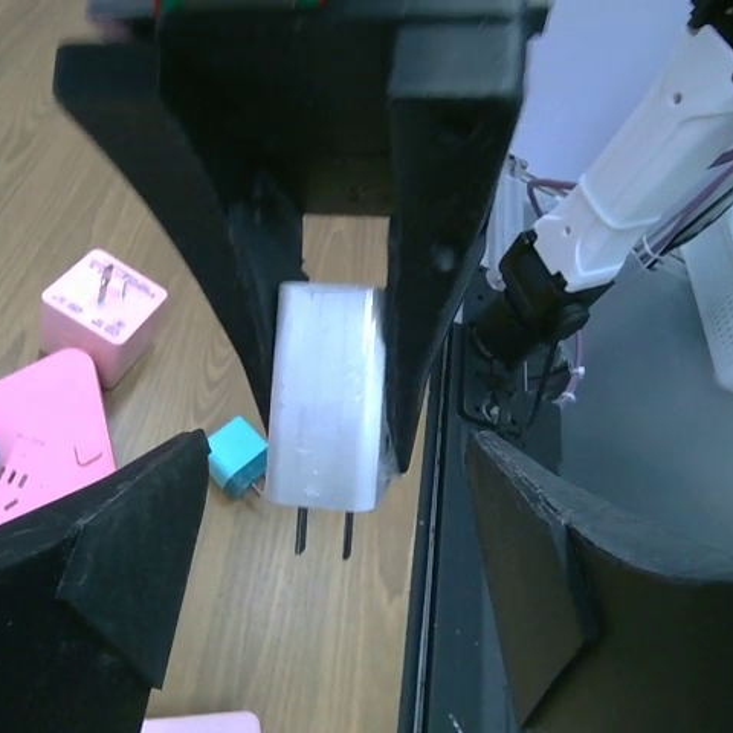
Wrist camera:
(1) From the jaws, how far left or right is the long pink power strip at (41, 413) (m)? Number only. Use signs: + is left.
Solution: 0.19
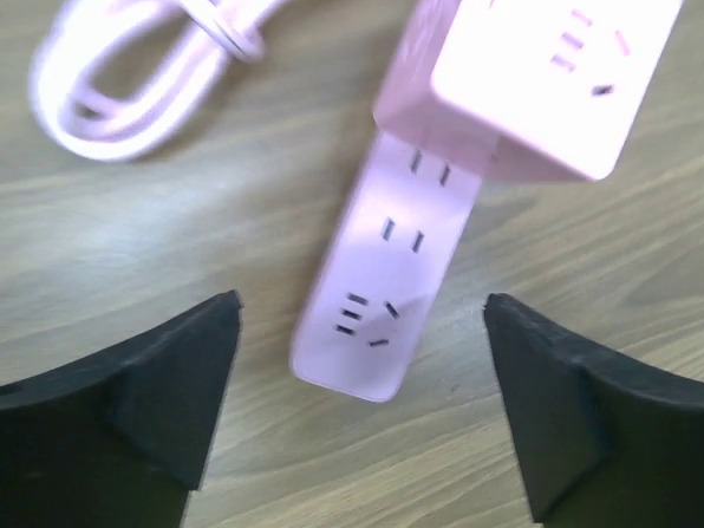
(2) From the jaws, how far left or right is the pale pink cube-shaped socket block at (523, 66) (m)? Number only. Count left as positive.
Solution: -0.04
